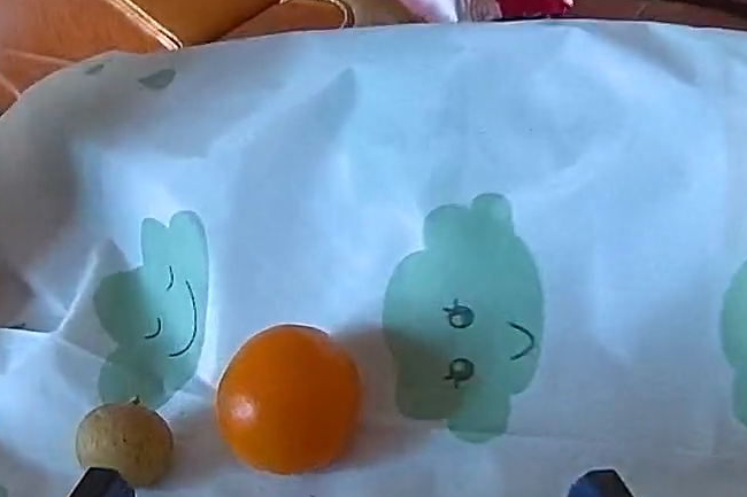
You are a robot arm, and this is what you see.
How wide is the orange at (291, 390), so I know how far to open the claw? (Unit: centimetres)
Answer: 3.6 centimetres
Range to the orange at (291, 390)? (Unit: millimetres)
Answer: 169 millimetres
